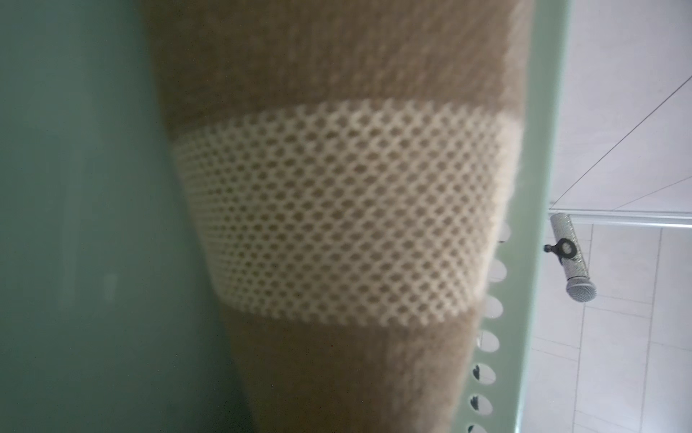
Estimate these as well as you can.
Q1. Quick one: depth of the surface at column 619, row 335 in cm?
A1. Measured from the camera, the surface at column 619, row 335 is 69.1 centimetres away.

Q2. How much distance separates the camera from the surface at column 566, row 382 in cm?
A2. The distance from the camera to the surface at column 566, row 382 comes out to 75.6 centimetres.

Q3. Camera distance of the surface at column 577, row 348 in cm?
A3. The camera sees the surface at column 577, row 348 at a depth of 74.4 centimetres.

Q4. Report the depth value at the surface at column 582, row 414. Report lengths in cm.
A4. From the lens, the surface at column 582, row 414 is about 73.5 centimetres away.

